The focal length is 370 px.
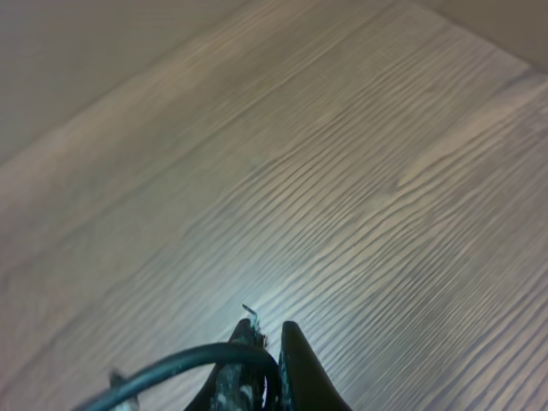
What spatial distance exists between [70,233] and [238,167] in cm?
21.1

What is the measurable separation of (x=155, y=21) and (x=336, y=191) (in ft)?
1.148

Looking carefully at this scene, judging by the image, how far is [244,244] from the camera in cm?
40.2

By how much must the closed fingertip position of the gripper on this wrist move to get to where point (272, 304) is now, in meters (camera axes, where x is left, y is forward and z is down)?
(0.002, 0.276, 0.064)

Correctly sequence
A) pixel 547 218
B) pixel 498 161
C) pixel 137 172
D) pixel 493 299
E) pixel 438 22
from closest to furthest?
pixel 493 299 → pixel 547 218 → pixel 498 161 → pixel 137 172 → pixel 438 22

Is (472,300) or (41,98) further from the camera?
(41,98)

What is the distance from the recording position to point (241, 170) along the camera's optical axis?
44.3 cm

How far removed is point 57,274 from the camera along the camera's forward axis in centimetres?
41.4

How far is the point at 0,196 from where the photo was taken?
1.540ft

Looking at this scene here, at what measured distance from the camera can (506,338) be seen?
0.332 metres

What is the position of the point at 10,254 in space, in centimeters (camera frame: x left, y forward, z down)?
(30.7, 43.2, 5.7)

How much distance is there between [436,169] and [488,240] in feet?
0.303

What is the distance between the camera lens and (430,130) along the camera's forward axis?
0.435 m

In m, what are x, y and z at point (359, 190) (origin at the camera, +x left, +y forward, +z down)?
(-0.095, 0.413, -0.017)

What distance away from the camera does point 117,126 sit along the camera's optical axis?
0.496 meters

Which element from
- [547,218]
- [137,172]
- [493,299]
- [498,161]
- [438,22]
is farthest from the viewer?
[438,22]

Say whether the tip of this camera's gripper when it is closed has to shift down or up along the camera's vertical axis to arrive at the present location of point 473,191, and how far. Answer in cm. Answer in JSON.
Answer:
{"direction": "up", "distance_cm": 5.0}

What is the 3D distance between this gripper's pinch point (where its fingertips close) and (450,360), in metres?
0.303

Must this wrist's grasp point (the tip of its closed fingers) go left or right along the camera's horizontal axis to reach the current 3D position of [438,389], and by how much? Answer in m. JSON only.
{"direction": "right", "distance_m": 0.144}

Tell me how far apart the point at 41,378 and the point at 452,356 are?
395 millimetres

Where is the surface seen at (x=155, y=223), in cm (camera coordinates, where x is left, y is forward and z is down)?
(13.5, 42.7, 2.0)

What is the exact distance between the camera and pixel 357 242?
0.388 meters

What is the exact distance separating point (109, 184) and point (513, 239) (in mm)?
457

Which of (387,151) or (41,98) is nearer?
(387,151)

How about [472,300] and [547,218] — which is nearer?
[472,300]

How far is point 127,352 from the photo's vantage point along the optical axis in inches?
14.51

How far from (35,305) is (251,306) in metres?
0.237
